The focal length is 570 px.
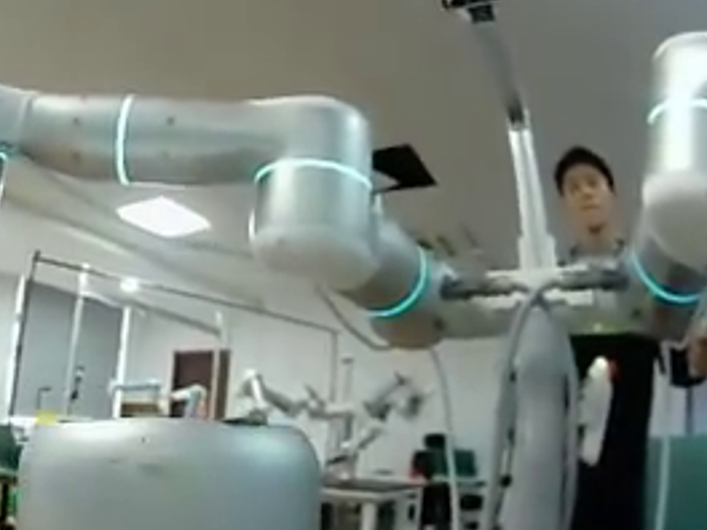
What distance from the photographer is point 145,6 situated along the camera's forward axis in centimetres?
212.0

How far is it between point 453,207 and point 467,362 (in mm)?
1410

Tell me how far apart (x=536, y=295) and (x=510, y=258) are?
416.2cm

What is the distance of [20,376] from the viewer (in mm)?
3961

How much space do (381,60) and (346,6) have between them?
1.276 feet

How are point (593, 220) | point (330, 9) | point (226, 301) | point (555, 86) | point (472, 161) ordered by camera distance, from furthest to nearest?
point (226, 301)
point (472, 161)
point (555, 86)
point (330, 9)
point (593, 220)

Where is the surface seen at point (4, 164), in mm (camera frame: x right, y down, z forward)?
(-371, -124, 531)

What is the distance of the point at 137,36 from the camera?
2.294 meters

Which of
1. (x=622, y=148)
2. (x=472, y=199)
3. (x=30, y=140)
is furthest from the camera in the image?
(x=472, y=199)

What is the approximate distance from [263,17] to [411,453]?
3.909 meters

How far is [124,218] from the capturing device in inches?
162.97

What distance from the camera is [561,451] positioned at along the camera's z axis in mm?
823

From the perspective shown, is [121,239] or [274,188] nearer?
[274,188]

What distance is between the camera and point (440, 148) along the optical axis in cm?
328.4

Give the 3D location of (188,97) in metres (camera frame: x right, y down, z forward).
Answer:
(-0.803, -0.889, 2.782)

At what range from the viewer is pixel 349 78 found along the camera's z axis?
2.699 meters

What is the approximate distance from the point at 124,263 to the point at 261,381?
205.2 centimetres

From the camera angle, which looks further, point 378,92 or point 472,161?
point 472,161

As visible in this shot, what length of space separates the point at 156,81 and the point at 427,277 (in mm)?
2338

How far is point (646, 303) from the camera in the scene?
27.55 inches

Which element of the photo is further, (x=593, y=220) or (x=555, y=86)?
(x=555, y=86)

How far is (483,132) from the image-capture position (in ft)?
10.106

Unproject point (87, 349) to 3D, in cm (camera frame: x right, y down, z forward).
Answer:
(-227.5, 70.7, 444.6)
